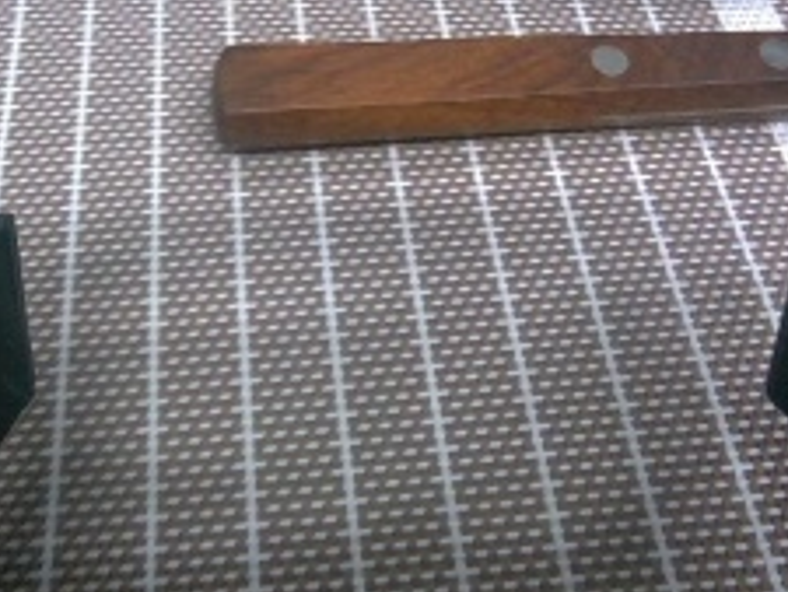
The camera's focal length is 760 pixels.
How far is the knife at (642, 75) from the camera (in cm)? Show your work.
Physical span ≈ 1.4 cm
Endpoints: (641, 36), (644, 123)
Span in the image = √((644 − 641)² + (123 − 36)²) = 87 px
Distance = focal length × physical span / span in the image = 760 × 1.4 / 87 = 12.2 cm
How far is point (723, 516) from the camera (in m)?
0.097
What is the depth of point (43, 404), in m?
0.104
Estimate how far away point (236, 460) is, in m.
0.101
